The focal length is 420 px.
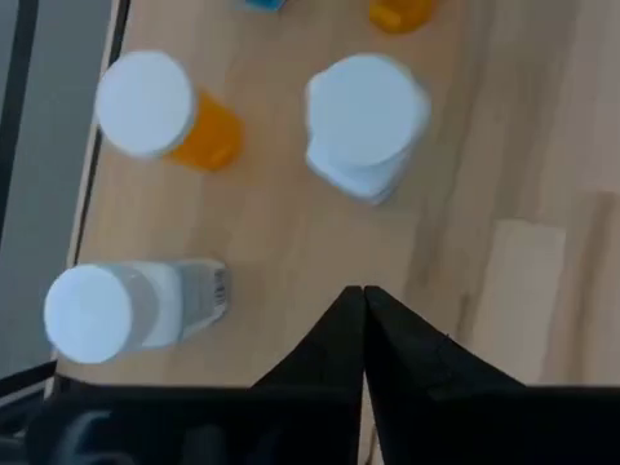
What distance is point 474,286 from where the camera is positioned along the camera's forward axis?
254mm

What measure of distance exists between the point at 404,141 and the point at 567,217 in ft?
0.535

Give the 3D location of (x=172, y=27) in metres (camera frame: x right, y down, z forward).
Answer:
(-0.081, -0.121, 0.251)

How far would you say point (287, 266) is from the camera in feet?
0.768

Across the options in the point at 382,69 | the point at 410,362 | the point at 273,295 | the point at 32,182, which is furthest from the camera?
the point at 32,182

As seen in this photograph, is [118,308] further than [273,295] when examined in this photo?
No

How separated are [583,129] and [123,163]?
27.8 centimetres

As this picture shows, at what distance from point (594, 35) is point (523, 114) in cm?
6.2

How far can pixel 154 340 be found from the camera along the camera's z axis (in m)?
0.177

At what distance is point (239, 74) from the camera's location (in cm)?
24.1

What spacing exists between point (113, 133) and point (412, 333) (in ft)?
0.531

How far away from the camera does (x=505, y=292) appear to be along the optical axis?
0.821ft

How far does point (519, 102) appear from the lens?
251 mm

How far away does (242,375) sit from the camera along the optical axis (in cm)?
23.9

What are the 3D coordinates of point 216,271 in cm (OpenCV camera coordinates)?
(-4.9, 2.1, 22.3)

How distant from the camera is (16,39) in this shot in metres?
1.296

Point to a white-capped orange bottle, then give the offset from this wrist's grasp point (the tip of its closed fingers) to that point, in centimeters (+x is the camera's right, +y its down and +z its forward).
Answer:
(160, 115), offset (-7.9, -7.0, 7.2)

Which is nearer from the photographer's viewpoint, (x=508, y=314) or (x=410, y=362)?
(x=410, y=362)
